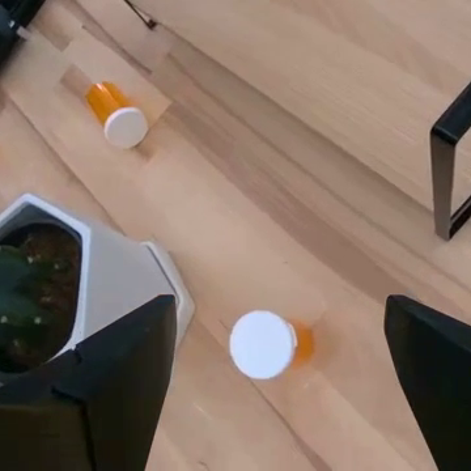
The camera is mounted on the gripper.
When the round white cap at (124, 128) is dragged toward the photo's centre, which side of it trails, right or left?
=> left
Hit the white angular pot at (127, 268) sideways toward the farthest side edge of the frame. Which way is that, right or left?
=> right
